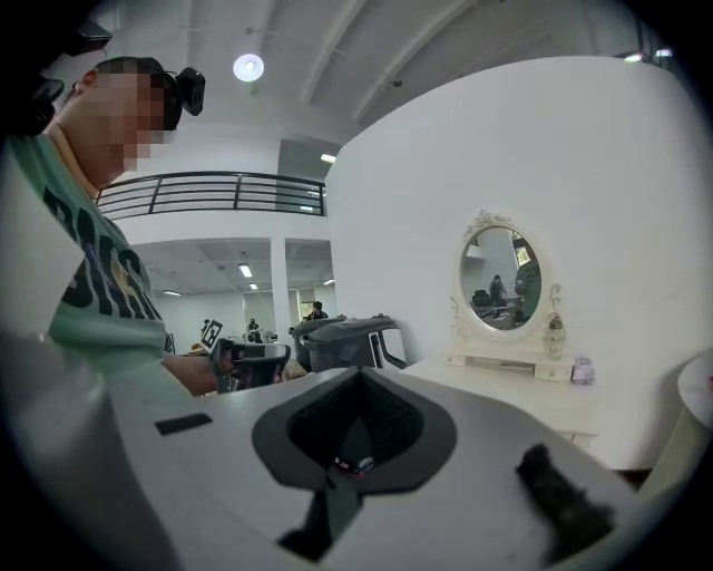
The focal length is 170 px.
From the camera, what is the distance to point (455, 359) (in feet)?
2.935

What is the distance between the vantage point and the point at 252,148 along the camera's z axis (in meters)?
2.534

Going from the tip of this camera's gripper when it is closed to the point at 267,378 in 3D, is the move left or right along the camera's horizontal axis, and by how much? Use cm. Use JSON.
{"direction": "left", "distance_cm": 15.2}

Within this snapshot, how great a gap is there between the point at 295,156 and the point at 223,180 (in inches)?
69.23

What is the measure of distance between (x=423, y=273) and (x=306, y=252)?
2787 mm

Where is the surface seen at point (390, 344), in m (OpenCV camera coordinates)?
(0.213, 0.403, 1.171)

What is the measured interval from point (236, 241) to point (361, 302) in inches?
84.55

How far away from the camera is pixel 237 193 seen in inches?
88.81

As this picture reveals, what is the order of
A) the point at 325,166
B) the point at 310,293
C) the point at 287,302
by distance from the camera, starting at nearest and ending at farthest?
1. the point at 287,302
2. the point at 325,166
3. the point at 310,293

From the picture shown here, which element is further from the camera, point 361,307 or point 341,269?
point 341,269

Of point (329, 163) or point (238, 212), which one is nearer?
point (238, 212)

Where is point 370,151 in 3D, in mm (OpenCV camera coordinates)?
(109, -1598, 1629)

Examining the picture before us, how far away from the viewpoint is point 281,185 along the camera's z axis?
2.659 metres

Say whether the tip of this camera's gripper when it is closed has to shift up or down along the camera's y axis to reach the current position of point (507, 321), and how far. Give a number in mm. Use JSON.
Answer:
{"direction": "down", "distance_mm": 132}

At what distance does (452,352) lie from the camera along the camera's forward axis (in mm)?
903

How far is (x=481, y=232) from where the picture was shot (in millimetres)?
816

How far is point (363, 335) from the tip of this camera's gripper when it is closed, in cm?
99.8

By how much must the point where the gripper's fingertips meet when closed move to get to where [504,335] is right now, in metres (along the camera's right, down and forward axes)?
(0.793, 0.204, 0.633)

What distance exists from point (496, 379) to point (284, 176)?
3.993m

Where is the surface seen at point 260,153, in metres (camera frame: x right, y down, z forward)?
(-2.113, -2.831, 2.629)

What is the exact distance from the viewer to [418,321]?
1.303 metres

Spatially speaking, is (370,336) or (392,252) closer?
(370,336)

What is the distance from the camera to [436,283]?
112.7 centimetres

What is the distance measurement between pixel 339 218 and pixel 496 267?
7.282 ft

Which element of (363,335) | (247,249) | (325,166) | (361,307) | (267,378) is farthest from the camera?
(325,166)

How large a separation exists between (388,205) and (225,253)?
3.381 meters

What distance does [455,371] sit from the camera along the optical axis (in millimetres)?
839
